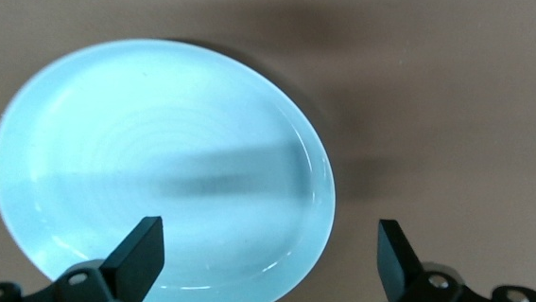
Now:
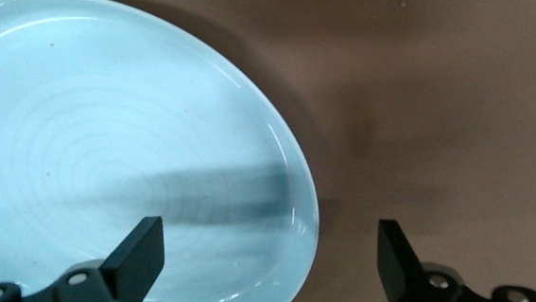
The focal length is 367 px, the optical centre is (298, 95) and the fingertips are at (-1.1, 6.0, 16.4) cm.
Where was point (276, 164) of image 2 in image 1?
[295, 143]
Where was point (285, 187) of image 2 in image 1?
[305, 163]
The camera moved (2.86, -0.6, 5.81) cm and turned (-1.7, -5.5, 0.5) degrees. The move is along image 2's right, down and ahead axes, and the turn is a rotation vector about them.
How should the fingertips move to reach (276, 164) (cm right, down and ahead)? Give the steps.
Match in image 1: (295, 143)
Lens distortion: small
With the camera's turn undone = (295, 143) rotated by (1.7, 5.5, -0.5) degrees = (331, 132)
Disparity in x = 331 - 276 = 55 px
Pixels from centre = 331 - 298 = 33 px
Depth = (focal length * move right - pixels from centre * move ahead) / disparity = (367 * 2.86 - 33 * 5.81) / 55 = (1049.62 - 191.73) / 55 = 857.89 / 55 = 15.6 cm
Right of the camera = (x - centre x) * depth / focal length = (276 - 298) * 15.6 / 367 = -0.9 cm
Down from the camera = (y - centre y) * depth / focal length = (164 - 95) * 15.6 / 367 = 2.9 cm
From the fingertips = (right, down, depth) - fingertips = (-0.9, 2.9, 15.6) - (-1.1, 6.0, 16.4) = (0.2, -3.1, -0.8) cm
Between the fingers? no
